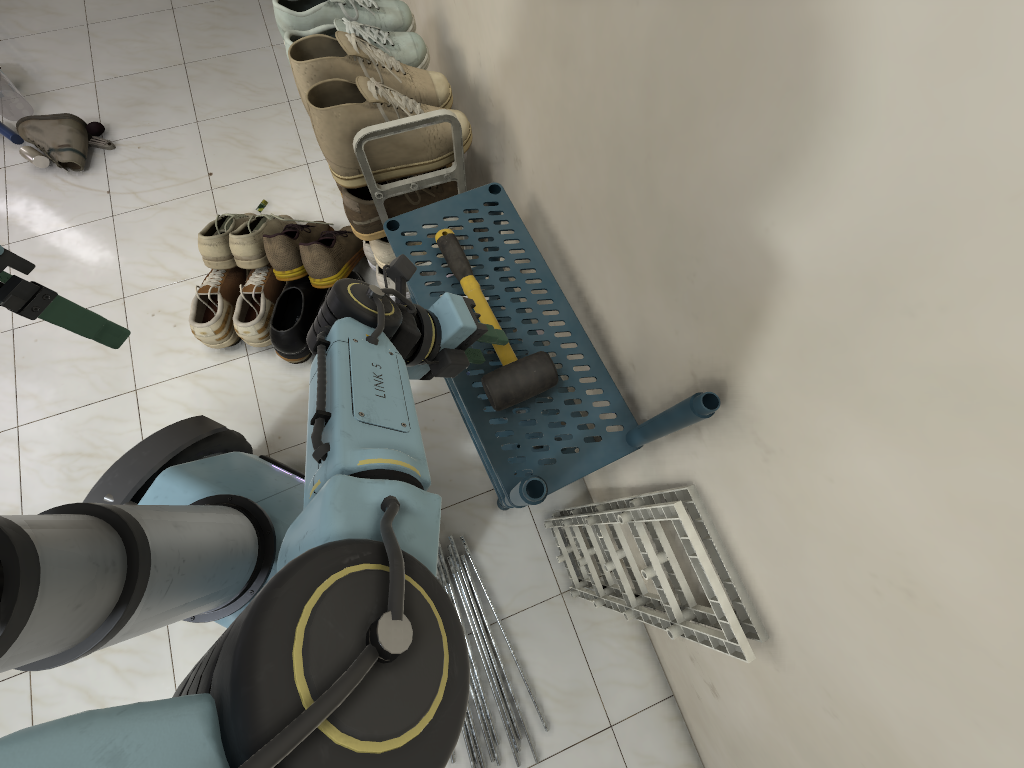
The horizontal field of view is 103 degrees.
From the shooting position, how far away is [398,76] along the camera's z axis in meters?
0.75

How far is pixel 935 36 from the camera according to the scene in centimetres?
18.4

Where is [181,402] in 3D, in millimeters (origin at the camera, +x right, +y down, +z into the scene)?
(-909, 51, 1119)

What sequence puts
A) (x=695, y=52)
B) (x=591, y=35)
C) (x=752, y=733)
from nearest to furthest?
(x=695, y=52) → (x=591, y=35) → (x=752, y=733)

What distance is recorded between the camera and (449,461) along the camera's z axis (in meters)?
1.11

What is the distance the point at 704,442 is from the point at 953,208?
12.51 inches

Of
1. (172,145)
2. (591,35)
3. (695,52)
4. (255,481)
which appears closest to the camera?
(695,52)

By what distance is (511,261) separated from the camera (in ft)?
2.23

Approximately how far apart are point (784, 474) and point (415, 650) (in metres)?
0.35

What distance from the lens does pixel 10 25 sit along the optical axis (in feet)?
4.88

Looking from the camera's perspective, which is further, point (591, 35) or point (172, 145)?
point (172, 145)

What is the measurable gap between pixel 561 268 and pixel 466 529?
70.2cm

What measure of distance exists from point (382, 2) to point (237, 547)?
1.09m

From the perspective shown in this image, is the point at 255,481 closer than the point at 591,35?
No

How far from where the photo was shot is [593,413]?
24.02 inches

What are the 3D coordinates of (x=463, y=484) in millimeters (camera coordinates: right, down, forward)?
(-130, 269, 1090)

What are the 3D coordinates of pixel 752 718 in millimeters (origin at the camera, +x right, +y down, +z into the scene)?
(355, 494, 601)

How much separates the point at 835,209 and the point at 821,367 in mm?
109

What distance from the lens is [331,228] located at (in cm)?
126.7

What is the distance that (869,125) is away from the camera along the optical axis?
0.717ft

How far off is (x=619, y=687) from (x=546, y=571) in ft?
1.00

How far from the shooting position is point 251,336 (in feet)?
3.58

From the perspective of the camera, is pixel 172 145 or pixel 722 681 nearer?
pixel 722 681
